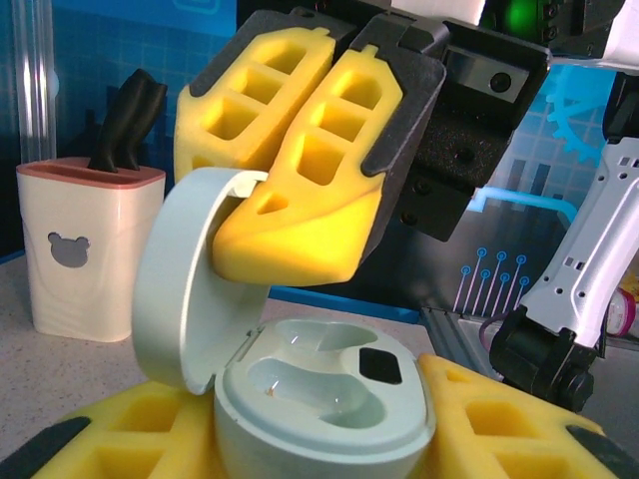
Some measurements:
[INFO] camera depth of the pale-green charging case at (x=329, y=384): 6.9 centimeters
[INFO] further back: the spot at pixel (x=418, y=170) or the spot at pixel (x=129, y=415): the spot at pixel (x=418, y=170)
[INFO] the lid at (x=185, y=279) distance from lens: 5.2 centimeters
[INFO] the spot at pixel (x=241, y=202) camera distance: 7.5 centimeters
